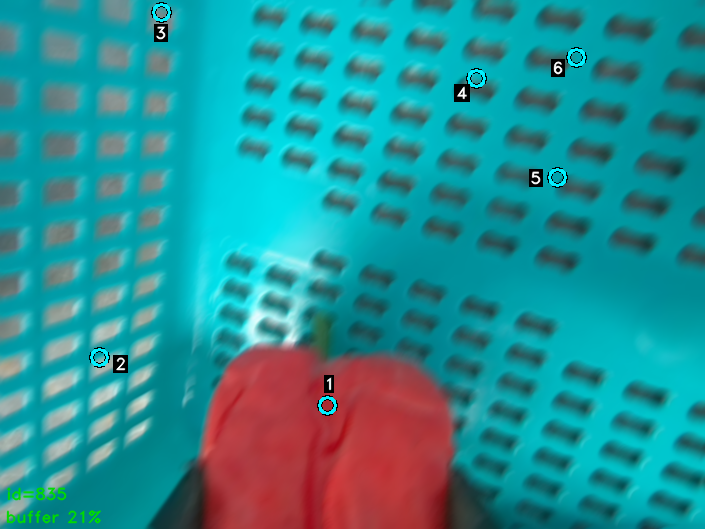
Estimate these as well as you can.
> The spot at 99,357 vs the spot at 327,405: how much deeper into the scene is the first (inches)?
roughly 1.7 inches
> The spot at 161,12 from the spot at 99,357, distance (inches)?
roughly 3.7 inches
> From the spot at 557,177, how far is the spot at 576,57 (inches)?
roughly 1.1 inches
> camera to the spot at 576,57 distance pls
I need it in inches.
roughly 4.5 inches
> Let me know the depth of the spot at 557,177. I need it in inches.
roughly 4.8 inches
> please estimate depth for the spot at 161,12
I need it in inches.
roughly 4.7 inches
